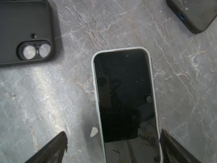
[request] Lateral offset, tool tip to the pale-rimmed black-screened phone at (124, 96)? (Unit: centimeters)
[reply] Just about 1.7 cm to the right.
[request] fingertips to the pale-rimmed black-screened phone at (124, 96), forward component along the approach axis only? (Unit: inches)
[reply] Something like 1.7 in.
